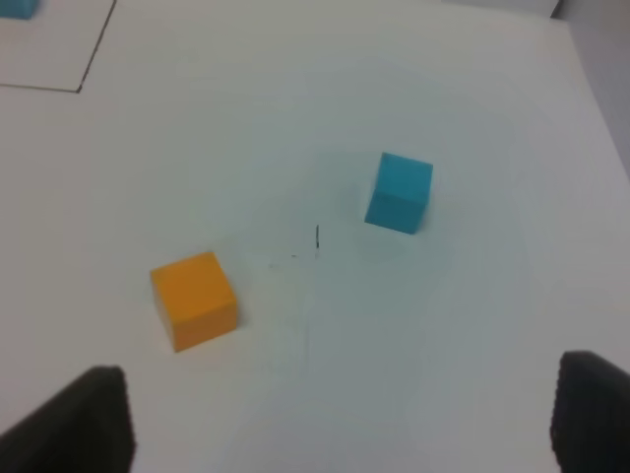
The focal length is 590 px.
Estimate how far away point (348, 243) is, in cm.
44.9
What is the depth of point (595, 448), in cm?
10.4
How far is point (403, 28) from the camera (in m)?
0.65
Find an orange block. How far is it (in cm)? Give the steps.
Position in the image: (194, 299)
Edge pixels: (181, 260), (210, 338)
Size in pixels = √((210 − 181)² + (338 − 260)²) = 83 px
Physical size ≈ 5.3 cm
Distance = focal length × physical size ÷ size in pixels = 590 × 5.3 ÷ 83 = 37.7 cm
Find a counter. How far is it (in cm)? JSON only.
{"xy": [443, 326], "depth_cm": 41.2}
